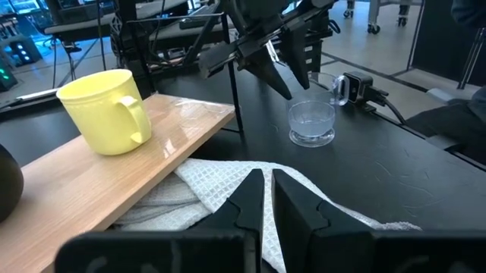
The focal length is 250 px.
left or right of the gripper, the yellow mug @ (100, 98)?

Left.

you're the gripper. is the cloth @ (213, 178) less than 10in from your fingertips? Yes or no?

Yes.

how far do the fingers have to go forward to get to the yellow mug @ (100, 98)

6.4in.

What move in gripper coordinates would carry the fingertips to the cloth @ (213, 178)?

Left by 1.9in; down by 3.4in; forward by 6.2in.

